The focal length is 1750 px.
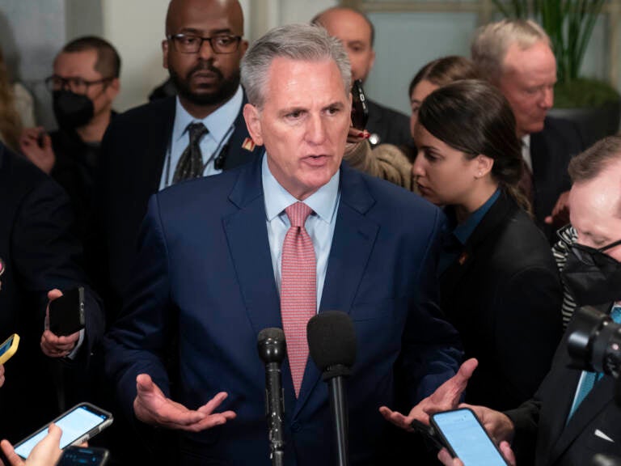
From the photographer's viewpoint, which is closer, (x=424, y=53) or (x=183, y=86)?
(x=183, y=86)

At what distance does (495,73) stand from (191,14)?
1954 mm

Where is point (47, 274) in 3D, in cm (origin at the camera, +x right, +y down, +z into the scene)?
(-71, 11, 468)

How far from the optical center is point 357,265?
4.11 meters

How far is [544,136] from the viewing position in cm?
733

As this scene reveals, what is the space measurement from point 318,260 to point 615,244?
72cm

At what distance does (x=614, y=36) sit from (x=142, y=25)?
135 inches

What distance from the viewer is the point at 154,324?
4.20m

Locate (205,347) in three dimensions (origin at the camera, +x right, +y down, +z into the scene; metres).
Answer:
(-0.24, 0.27, 4.08)

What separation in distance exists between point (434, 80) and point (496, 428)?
3075 mm

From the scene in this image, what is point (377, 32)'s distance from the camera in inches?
433

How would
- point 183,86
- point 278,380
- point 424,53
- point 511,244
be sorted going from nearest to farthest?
1. point 278,380
2. point 511,244
3. point 183,86
4. point 424,53

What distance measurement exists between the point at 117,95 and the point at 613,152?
17.8 feet

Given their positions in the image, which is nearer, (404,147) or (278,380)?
(278,380)

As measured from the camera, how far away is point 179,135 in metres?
6.09

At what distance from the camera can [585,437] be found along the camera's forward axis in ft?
12.2

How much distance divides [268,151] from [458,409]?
0.89 m

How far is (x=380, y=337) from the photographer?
4097 millimetres

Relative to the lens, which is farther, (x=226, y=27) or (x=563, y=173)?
(x=563, y=173)

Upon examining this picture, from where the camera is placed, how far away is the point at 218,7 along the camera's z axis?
5988 millimetres

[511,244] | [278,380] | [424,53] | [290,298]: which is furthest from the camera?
[424,53]

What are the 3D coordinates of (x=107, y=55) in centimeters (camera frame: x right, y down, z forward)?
(-97, -84, 830)

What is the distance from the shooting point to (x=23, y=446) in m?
3.45
